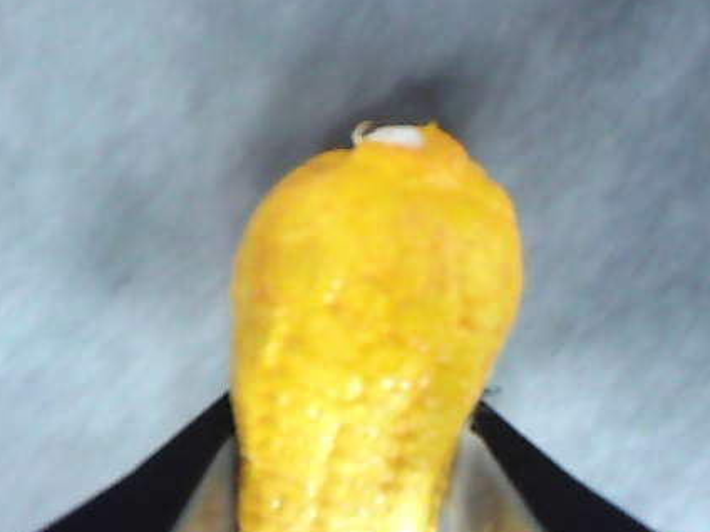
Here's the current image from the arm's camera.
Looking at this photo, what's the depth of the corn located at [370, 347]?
roughly 0.094 meters
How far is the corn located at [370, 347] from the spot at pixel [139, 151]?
roughly 0.057 meters
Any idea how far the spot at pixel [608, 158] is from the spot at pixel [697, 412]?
roughly 0.057 meters
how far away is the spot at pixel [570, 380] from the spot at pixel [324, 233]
roughly 0.075 meters
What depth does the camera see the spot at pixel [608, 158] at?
roughly 0.129 meters
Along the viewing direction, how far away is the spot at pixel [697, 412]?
roughly 0.150 meters
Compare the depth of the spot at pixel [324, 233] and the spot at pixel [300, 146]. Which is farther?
the spot at pixel [300, 146]
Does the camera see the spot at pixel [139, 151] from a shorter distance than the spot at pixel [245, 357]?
no
